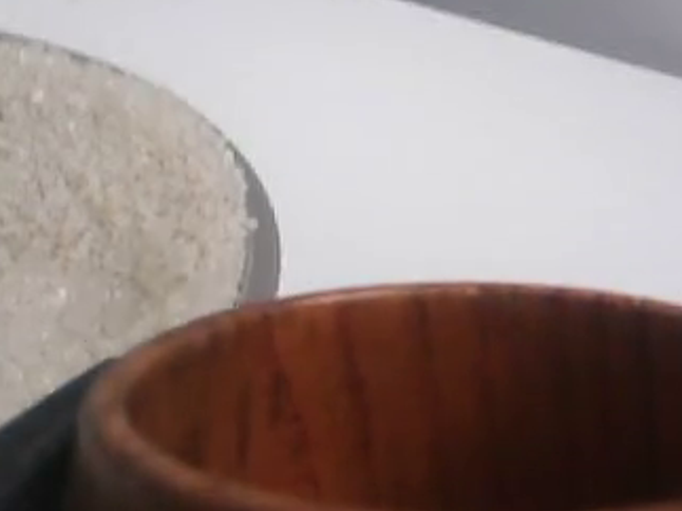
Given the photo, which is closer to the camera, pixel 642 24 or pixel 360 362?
pixel 360 362

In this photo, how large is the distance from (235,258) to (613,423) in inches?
6.11

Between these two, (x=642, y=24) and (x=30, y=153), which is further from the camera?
(x=642, y=24)

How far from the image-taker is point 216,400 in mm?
117

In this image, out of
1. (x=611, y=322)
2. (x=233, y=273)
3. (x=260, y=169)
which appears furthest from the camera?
(x=260, y=169)

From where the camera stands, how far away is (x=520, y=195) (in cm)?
37.7

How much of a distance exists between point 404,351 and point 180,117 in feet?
0.655

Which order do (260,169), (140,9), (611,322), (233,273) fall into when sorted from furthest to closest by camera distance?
(140,9) → (260,169) → (233,273) → (611,322)

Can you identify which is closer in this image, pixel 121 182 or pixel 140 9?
pixel 121 182

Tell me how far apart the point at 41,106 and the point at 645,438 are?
241 mm

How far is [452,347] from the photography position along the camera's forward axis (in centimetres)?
12.9

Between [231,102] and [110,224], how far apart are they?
0.128m

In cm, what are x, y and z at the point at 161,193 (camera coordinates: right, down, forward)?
(-4.8, -1.7, 29.0)

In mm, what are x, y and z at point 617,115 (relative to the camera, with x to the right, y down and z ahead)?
(120, -61, 440)

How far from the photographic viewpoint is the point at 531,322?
5.03 inches

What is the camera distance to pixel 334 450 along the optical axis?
0.414 ft

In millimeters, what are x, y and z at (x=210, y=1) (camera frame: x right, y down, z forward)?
(-59, -115, 475)

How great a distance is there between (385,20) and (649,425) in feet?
1.267

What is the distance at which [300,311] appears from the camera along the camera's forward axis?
4.90 inches

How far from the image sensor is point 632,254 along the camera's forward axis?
355mm

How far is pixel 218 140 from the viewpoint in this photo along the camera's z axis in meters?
0.306

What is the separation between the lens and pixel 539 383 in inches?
5.03
